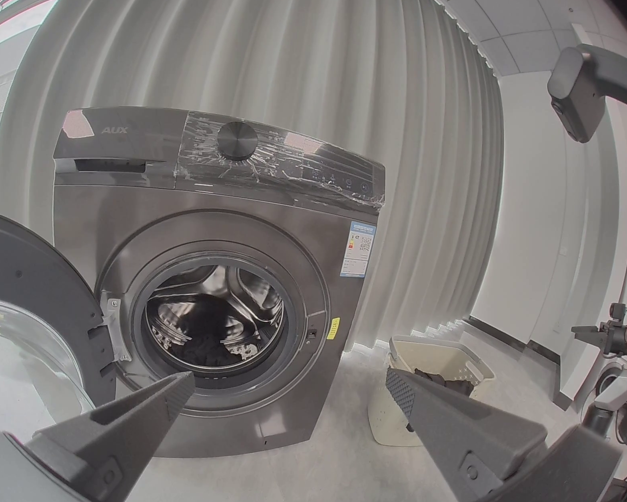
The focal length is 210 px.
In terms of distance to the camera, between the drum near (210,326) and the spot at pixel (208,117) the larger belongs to the drum near (210,326).
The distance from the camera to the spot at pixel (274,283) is 0.359 metres.
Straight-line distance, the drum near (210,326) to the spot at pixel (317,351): 0.419 metres.
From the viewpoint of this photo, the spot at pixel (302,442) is 0.528 metres away.
